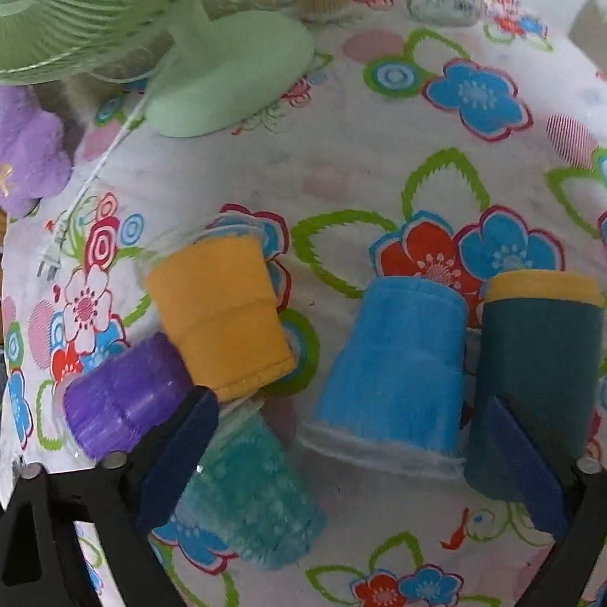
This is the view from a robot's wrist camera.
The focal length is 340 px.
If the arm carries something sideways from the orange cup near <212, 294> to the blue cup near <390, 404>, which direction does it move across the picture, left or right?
right
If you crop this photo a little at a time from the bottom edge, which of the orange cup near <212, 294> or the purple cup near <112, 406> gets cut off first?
the purple cup
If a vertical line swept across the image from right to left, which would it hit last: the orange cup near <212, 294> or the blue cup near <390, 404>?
the orange cup
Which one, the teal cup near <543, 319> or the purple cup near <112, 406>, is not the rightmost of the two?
the purple cup
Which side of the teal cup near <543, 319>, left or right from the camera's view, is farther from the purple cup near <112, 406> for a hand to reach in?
right
